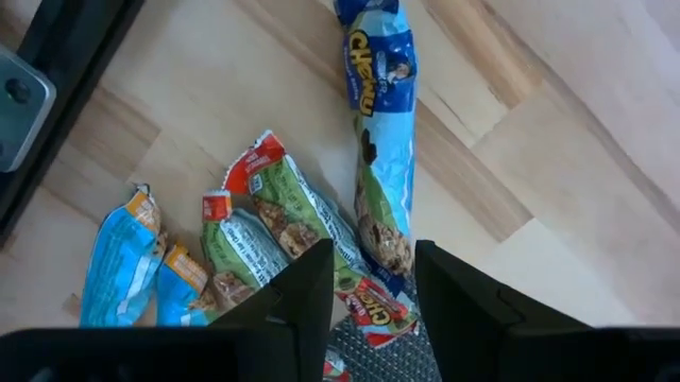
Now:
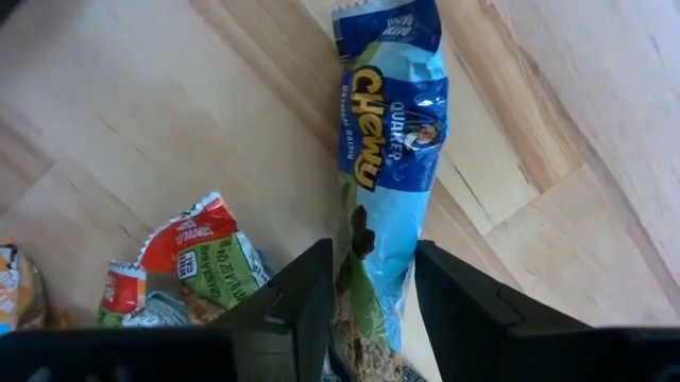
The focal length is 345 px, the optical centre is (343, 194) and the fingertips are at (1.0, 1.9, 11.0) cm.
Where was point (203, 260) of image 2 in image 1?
[265, 177]
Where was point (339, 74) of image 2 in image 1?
[341, 39]
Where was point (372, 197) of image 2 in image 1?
[371, 121]
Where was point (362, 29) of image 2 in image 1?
[353, 4]
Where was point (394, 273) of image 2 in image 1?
[396, 174]
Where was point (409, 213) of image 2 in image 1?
[399, 128]
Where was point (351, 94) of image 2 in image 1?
[349, 52]
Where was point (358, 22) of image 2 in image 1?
[350, 0]
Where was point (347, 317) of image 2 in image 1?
[367, 211]
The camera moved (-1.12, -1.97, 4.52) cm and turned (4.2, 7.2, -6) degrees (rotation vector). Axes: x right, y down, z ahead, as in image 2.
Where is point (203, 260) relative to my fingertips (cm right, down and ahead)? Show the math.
Same point in image 1: (265, 177)
Lens distortion: small
Without the rotation = (265, 177) rotated by (-4.2, -7.2, 6) degrees = (219, 191)
Shift in y = 191 - 260 = -69 px
Pixels from centre = 191 - 194 = -3 px
Depth = (focal length * move down - pixels from centre * move ahead) / shift = (345 * (-1.97) - (-3) * 4.52) / (-69) = (-679.65 - (-13.56)) / (-69) = -666.09 / (-69) = 9.7 cm
Right of the camera = (x - centre x) * depth / focal length = (203 - 343) * 9.7 / 345 = -3.9 cm
Down from the camera = (y - centre y) * depth / focal length = (260 - 194) * 9.7 / 345 = 1.9 cm
From the fingertips = (right, down, depth) - fingertips = (-3.9, 1.9, 9.7) - (1.0, 1.9, 11.0) = (-4.9, 0.0, -1.3) cm
Would closing now pinch that exact spot? maybe
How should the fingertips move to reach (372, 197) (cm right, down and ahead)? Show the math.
Same point in image 1: (371, 121)
Lens distortion: small
Without the rotation = (371, 121) rotated by (-4.2, -7.2, 6) degrees = (334, 148)
Shift in y = 148 - 197 = -49 px
Pixels from centre = 148 - 194 = -46 px
Depth = (focal length * move down - pixels from centre * move ahead) / shift = (345 * (-1.97) - (-46) * 4.52) / (-49) = (-679.65 - (-207.92)) / (-49) = -471.73 / (-49) = 9.6 cm
Right of the camera = (x - centre x) * depth / focal length = (372 - 343) * 9.6 / 345 = 0.8 cm
Down from the camera = (y - centre y) * depth / focal length = (197 - 194) * 9.6 / 345 = 0.1 cm
From the fingertips = (right, down, depth) - fingertips = (0.8, 0.1, 9.6) - (1.0, 1.9, 11.0) = (-0.2, -1.8, -1.4) cm
Would closing now pinch that exact spot? no
